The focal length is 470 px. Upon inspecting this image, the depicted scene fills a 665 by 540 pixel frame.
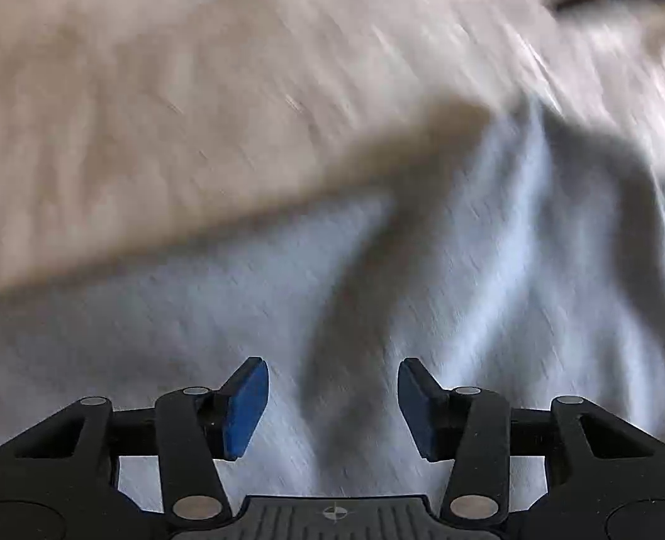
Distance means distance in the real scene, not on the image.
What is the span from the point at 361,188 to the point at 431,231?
0.045 m

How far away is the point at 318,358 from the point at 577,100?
0.986ft

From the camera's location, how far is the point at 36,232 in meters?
0.202

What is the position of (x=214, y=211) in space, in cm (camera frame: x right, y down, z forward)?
(-5.9, -2.9, 22.8)

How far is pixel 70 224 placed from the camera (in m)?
0.208

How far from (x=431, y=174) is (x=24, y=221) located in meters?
0.220

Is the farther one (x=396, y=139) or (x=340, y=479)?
(x=396, y=139)

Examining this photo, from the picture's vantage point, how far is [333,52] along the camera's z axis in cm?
28.8

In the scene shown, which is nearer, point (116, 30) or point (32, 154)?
point (32, 154)

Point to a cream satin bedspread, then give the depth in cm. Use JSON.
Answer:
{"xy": [118, 51], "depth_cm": 25.4}

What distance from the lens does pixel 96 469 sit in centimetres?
6.7

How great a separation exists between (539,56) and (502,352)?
0.274m

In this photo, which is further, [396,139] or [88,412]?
[396,139]

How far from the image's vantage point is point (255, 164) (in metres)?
0.244

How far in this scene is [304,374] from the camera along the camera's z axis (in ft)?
0.632

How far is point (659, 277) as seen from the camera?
0.822 ft

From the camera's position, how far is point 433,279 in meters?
0.217

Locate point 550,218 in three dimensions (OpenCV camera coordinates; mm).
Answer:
(126, -30, 252)
